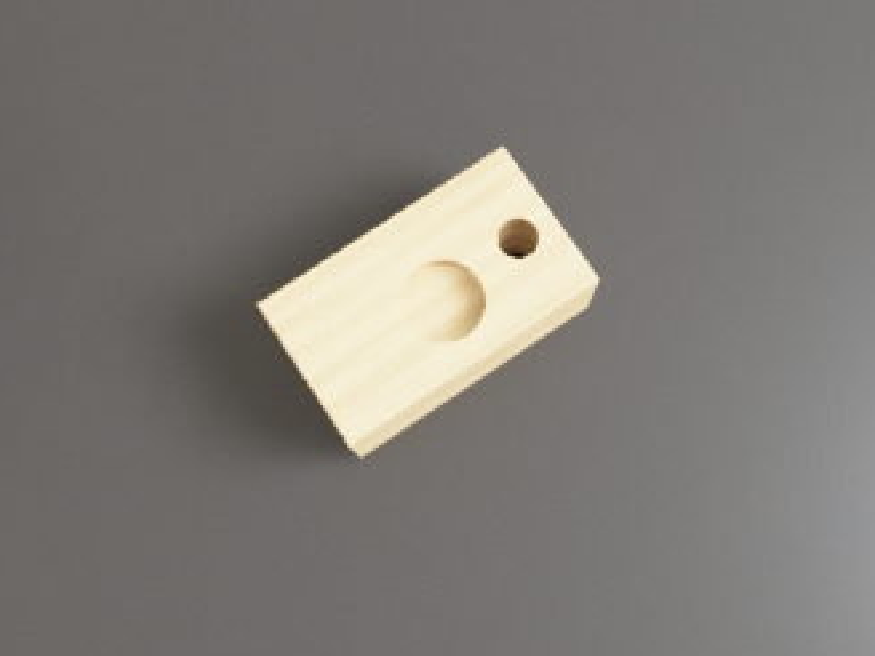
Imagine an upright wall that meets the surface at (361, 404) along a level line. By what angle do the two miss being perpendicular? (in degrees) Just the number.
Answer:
0
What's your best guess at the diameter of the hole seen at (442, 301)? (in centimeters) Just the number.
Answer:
2.0
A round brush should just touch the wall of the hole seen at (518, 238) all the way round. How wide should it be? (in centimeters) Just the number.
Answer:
1.0
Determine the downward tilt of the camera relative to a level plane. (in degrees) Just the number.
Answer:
78
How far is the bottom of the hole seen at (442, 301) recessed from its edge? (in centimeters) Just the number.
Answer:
0.5
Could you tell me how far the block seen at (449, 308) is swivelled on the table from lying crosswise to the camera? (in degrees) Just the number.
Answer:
34
